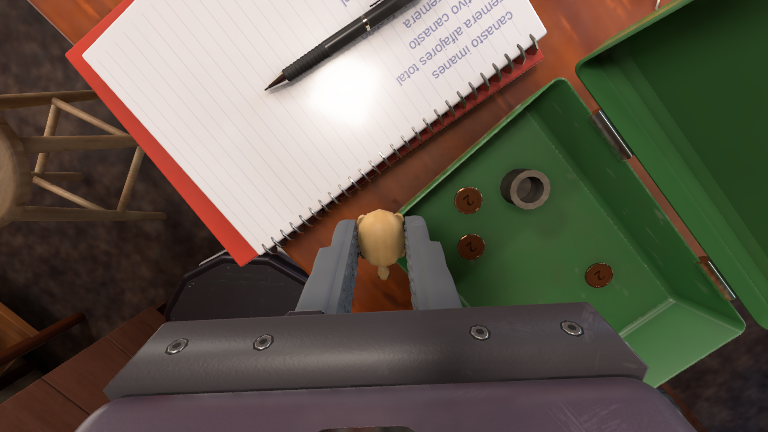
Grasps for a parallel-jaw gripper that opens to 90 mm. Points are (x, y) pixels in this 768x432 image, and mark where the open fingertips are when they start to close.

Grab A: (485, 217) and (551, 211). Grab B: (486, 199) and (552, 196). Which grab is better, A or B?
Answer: B

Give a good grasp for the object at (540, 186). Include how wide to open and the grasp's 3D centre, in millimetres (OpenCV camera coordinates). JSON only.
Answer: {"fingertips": [[510, 217], [529, 156]], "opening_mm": 53, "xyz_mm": [116, -24, 251]}

